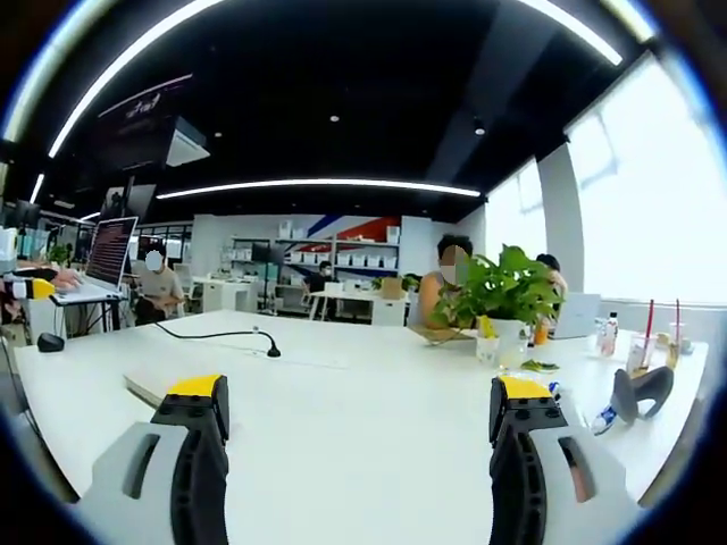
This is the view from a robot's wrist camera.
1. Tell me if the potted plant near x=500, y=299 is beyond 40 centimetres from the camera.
Yep.
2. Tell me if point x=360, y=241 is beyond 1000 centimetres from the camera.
Nope.
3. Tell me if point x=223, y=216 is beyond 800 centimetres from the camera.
Nope.
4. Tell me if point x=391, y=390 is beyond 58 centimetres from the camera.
Nope.
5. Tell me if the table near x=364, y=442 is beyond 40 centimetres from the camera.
Nope.
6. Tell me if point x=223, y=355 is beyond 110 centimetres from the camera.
Nope.
